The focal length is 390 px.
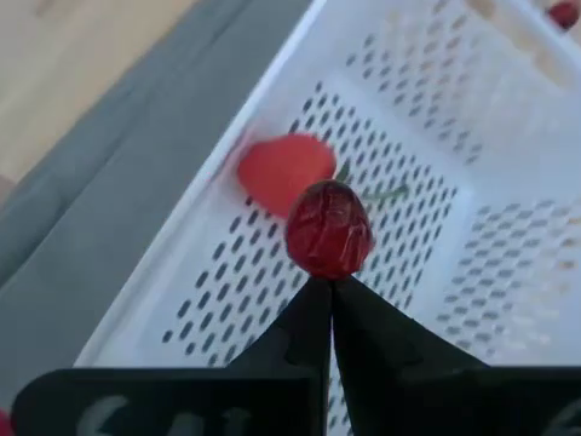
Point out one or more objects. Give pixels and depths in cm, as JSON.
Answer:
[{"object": "small dark red fruit", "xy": [327, 230], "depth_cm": 9.2}]

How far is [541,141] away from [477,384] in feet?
0.621

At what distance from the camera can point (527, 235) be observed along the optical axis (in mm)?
185

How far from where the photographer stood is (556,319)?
153 millimetres

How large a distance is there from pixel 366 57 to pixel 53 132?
146mm

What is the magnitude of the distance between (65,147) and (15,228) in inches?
1.50

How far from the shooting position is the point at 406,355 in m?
0.061

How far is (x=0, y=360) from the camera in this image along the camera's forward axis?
5.56 inches

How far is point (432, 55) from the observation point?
17.6 centimetres

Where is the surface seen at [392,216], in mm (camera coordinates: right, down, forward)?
(55, -1, 209)

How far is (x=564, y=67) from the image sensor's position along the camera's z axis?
0.154m

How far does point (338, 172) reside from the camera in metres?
0.201

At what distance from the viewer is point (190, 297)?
0.552 feet

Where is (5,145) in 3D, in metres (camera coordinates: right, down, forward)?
(-0.115, -0.029, 0.157)

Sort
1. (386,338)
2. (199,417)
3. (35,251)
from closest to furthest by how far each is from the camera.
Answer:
(199,417), (386,338), (35,251)

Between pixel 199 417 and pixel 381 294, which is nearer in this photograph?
pixel 199 417

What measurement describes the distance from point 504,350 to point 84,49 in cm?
22.3
